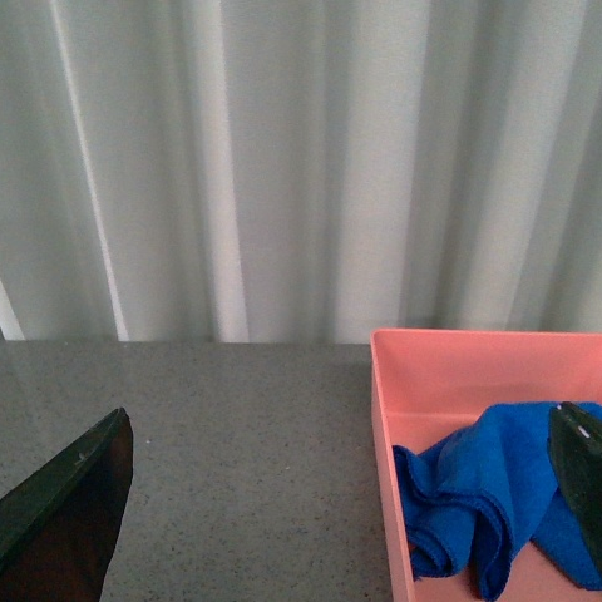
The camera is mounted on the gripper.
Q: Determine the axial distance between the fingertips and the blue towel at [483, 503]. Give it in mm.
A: 161mm or so.
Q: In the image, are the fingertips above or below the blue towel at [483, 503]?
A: In the image, the fingertips are above the blue towel at [483, 503].
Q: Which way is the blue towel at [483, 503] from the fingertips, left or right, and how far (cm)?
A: 13.0cm right.
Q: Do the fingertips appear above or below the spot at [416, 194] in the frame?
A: The fingertips appear below the spot at [416, 194] in the frame.
